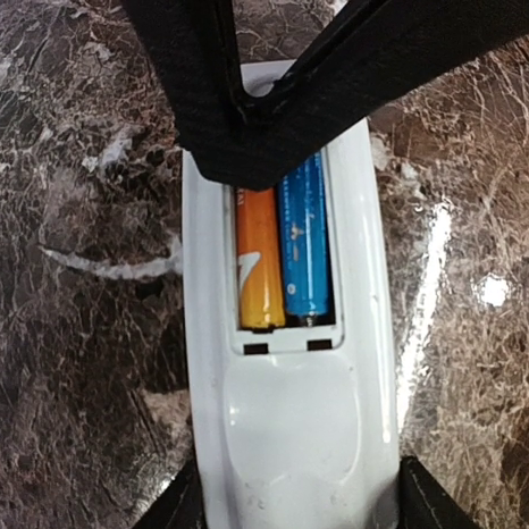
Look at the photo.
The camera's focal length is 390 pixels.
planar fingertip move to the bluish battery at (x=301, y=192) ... 0.001m to the left and 0.068m up
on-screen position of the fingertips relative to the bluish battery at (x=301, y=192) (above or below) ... below
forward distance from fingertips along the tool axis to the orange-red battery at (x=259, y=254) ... 0.018m
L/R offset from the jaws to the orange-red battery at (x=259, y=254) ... 0.010m to the left
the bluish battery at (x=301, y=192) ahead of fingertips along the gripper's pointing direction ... 0.025m
